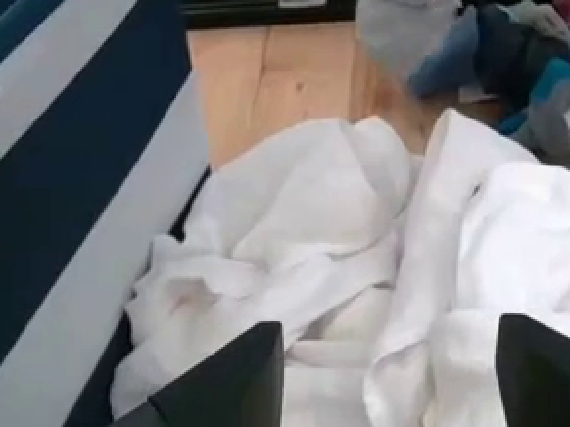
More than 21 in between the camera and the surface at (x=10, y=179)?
No
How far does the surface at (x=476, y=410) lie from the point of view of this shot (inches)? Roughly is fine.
Around 9 in
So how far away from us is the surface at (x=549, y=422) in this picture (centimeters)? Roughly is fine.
Around 8 cm
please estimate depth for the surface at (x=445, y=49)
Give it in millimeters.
Around 527 mm
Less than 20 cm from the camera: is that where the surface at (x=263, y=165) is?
No
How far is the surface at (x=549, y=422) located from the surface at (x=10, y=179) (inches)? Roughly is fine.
Around 8 in
